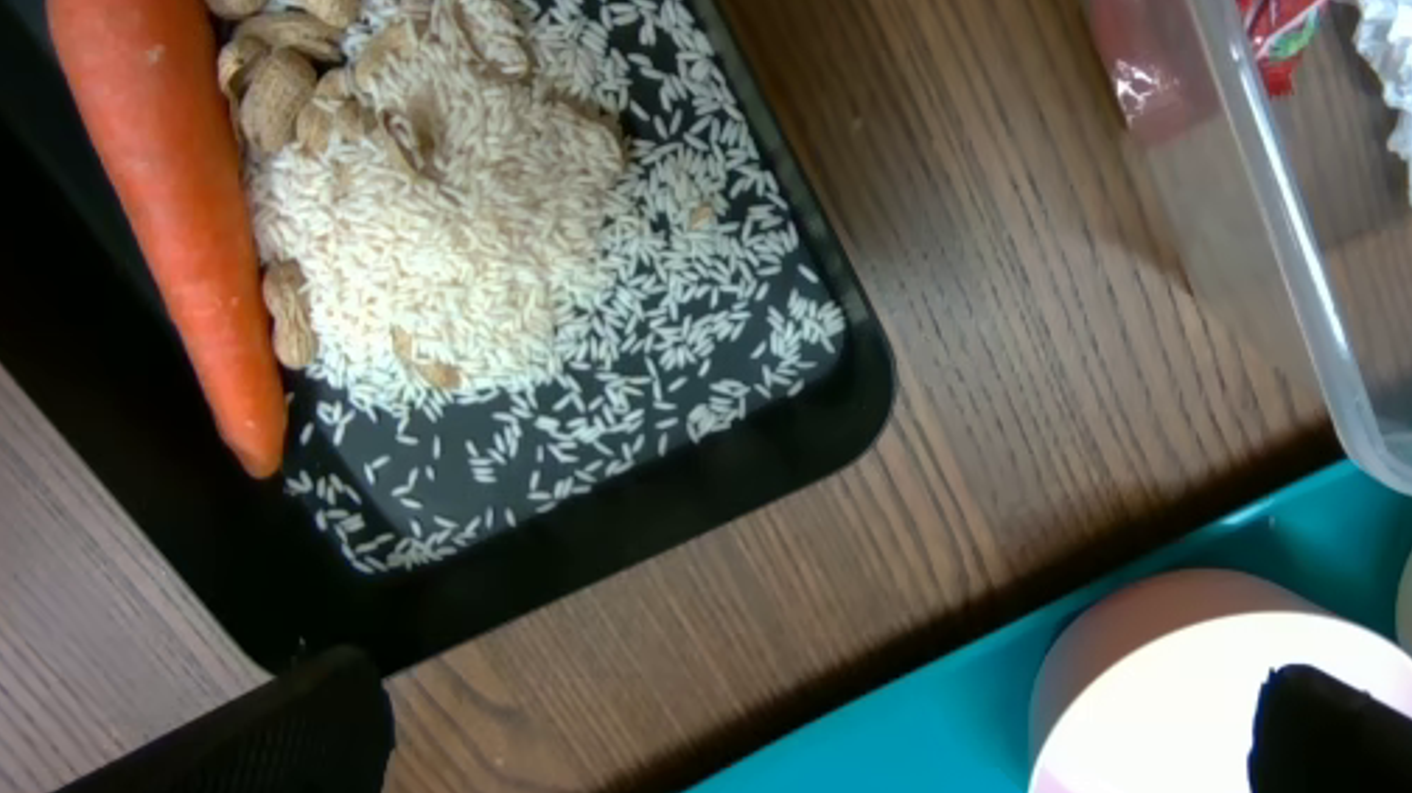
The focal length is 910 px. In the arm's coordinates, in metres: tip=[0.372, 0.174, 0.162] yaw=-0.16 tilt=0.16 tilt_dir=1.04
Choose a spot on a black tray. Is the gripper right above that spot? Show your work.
Black tray: pixel (32, 261)
Where the gripper would land: (786, 319)
Offset right in the image ~ -0.188 m
Offset up in the image ~ 0.018 m
Image right, in the arm's axes = (cos(yaw), sin(yaw)) = (cos(-0.16), sin(-0.16)) = (0.987, -0.159)
Image up, in the arm's axes = (-sin(yaw), cos(yaw)) = (0.159, 0.987)
Move = offset right * image right + offset up * image up = -0.188 * (0.987, -0.159) + 0.018 * (0.159, 0.987) = (-0.183, 0.048) m
Target = tip + move = (0.372, 0.174) + (-0.183, 0.048) = (0.189, 0.222) m
Distance to move = sqrt((-0.183)**2 + 0.048**2) = 0.189 m
Lined up (within 0.02 m)? 0.189 >= 0.02, so no
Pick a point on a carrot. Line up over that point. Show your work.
Carrot: pixel (127, 7)
Where the gripper would land: (786, 319)
Offset right in the image ~ -0.144 m
Offset up in the image ~ 0.077 m
Image right, in the arm's axes = (cos(yaw), sin(yaw)) = (cos(-0.16), sin(-0.16)) = (0.987, -0.159)
Image up, in the arm's axes = (-sin(yaw), cos(yaw)) = (0.159, 0.987)
Move = offset right * image right + offset up * image up = -0.144 * (0.987, -0.159) + 0.077 * (0.159, 0.987) = (-0.130, 0.099) m
Target = tip + move = (0.372, 0.174) + (-0.130, 0.099) = (0.242, 0.273) m
Distance to move = sqrt((-0.130)**2 + 0.099**2) = 0.163 m
Lined up to begin with (within 0.02 m)? 0.163 >= 0.02, so no
